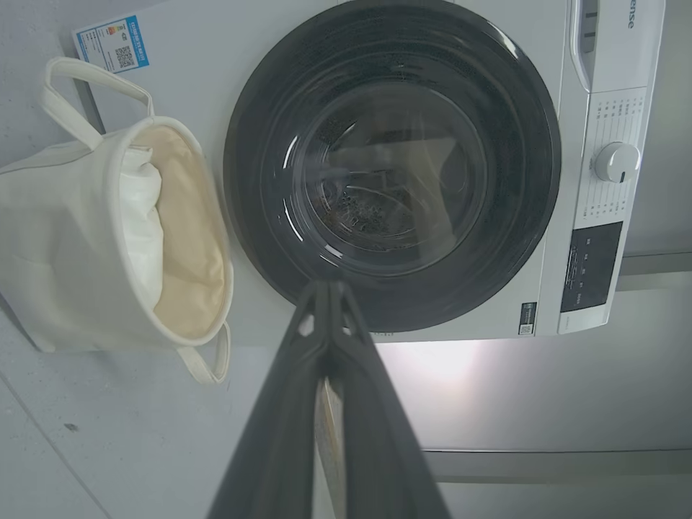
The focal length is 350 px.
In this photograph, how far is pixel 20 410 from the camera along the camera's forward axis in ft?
1.453

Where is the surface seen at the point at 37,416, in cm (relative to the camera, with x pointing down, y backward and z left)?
(21.7, -46.5, 42.5)

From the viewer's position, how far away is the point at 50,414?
48.4cm

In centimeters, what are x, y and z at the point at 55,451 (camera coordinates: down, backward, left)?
(27.8, -48.9, 42.0)

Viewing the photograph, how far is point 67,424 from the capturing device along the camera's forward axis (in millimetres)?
512

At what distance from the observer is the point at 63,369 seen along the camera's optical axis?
508 millimetres

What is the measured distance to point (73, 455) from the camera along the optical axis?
0.519 metres

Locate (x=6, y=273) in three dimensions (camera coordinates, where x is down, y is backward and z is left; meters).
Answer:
(0.016, -0.376, 0.382)

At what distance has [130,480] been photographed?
640 mm

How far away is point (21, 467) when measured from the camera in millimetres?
439

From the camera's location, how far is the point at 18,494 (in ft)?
1.416

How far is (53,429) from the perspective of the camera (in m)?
0.488
